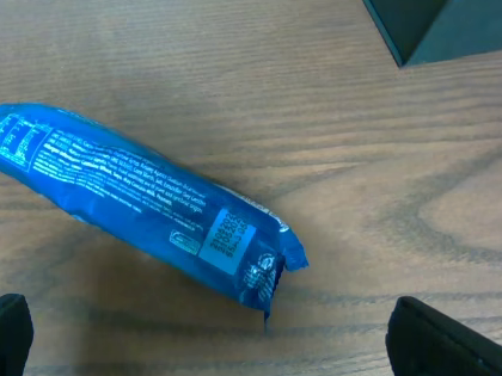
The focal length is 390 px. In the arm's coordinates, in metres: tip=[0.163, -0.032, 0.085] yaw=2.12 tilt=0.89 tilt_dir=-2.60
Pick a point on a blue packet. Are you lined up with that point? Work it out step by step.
Blue packet: at (105, 178)
Going straight down, the gripper lands at: (202, 338)
Offset right in the image ~ -0.045 m
Offset up in the image ~ 0.065 m
Image right, in the arm's axes = (cos(yaw), sin(yaw)) = (cos(2.12), sin(2.12)) = (-0.522, 0.853)
Image up, in the arm's axes = (-sin(yaw), cos(yaw)) = (-0.853, -0.522)
Move = offset right * image right + offset up * image up = -0.045 * (-0.522, 0.853) + 0.065 * (-0.853, -0.522) = (-0.032, -0.072) m
New position = tip + move = (0.163, -0.032) + (-0.032, -0.072) = (0.131, -0.104) m
Length of the move = sqrt((-0.032)**2 + (-0.072)**2) = 0.079 m
Lined up (within 0.02 m)? 0.079 >= 0.02, so no
